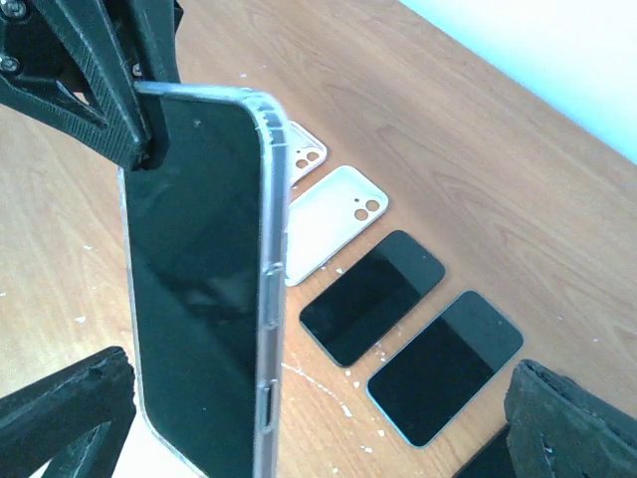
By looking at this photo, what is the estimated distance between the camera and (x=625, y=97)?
1.443ft

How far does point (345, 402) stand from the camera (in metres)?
0.348

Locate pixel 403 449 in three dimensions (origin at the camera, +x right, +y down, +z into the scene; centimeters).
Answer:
(7.3, 18.1, 32.9)

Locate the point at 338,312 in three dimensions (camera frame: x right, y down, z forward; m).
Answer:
(0.020, 0.073, 0.380)

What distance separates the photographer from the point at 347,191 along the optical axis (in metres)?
0.447

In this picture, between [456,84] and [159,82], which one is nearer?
[159,82]

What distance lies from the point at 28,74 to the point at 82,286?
32.0 centimetres

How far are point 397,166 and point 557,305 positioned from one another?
0.225 m

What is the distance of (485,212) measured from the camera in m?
0.434

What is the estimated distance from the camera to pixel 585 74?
46.1 centimetres

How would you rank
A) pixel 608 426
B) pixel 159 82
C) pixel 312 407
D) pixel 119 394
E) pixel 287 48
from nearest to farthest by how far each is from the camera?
pixel 608 426 → pixel 119 394 → pixel 159 82 → pixel 312 407 → pixel 287 48

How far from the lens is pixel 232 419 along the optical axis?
140 millimetres

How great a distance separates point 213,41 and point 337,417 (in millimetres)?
544

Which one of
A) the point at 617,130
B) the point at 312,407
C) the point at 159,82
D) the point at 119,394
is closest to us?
the point at 119,394

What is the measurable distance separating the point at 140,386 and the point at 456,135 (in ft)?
1.460

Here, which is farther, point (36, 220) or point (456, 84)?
point (456, 84)

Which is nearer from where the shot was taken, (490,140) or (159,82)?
(159,82)

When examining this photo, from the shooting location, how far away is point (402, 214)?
436mm

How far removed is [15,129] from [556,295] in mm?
683

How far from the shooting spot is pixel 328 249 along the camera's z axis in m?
0.414

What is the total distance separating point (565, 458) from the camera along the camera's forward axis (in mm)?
68

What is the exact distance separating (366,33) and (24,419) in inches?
24.88

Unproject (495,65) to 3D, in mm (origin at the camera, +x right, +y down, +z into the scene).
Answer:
(253, -246, 552)
